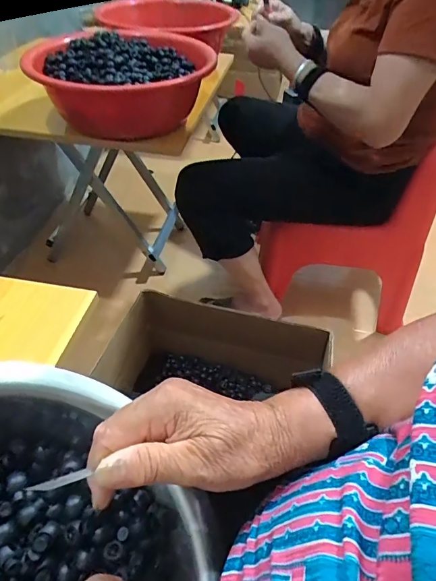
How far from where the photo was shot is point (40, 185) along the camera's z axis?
4.242ft

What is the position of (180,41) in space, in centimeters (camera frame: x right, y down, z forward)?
(-7.3, -48.4, 80.5)

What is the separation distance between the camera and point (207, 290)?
1.185 meters

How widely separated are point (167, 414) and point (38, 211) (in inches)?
48.55

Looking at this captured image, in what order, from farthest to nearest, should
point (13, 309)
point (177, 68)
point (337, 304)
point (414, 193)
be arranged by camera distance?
point (337, 304), point (414, 193), point (177, 68), point (13, 309)

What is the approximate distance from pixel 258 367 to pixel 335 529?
0.702 m

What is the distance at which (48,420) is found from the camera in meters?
0.342

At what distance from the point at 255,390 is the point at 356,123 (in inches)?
23.38

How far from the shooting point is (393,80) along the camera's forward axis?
0.624 m

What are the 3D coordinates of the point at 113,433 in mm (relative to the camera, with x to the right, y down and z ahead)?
(-63, 87, 251)

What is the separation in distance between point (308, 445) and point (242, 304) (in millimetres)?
828

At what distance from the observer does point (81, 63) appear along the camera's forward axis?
28.15 inches

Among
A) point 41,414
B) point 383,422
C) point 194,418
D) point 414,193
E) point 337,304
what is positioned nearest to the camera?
point 194,418

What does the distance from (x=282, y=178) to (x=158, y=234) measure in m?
0.581

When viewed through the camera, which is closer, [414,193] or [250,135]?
[414,193]

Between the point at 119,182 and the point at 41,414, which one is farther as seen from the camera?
the point at 119,182

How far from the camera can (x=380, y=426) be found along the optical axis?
275mm

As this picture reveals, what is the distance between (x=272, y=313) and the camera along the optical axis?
3.461ft

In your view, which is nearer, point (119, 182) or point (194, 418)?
point (194, 418)

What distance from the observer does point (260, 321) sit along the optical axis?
742 mm

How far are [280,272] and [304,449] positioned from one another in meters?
0.891

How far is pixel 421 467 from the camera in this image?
169 millimetres

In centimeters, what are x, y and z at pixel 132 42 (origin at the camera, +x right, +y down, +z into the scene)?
(-15.7, -45.7, 76.1)
